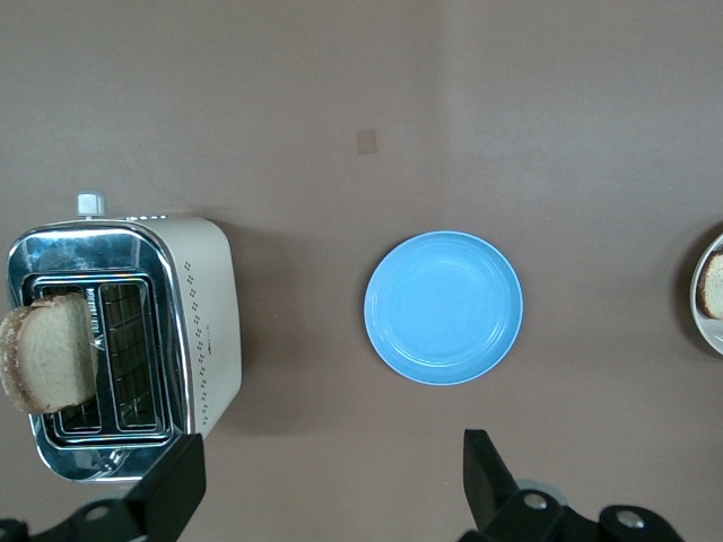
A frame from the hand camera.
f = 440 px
What distance lies between the blue plate at pixel (443, 304) and the tips of the gripper?
Answer: 41.3 cm
Tell me how to nudge the arm so it's aiming right at the toaster at pixel (154, 277).
Answer: 17.4 cm left; 4.2 cm up
Find the left/right offset of the slice at pixel (49, 358) relative to the tips of the gripper.
Answer: 25.9 cm left
In the direction the gripper is pointing, how far off is the slice at pixel (49, 358)?
Answer: 20.3 cm
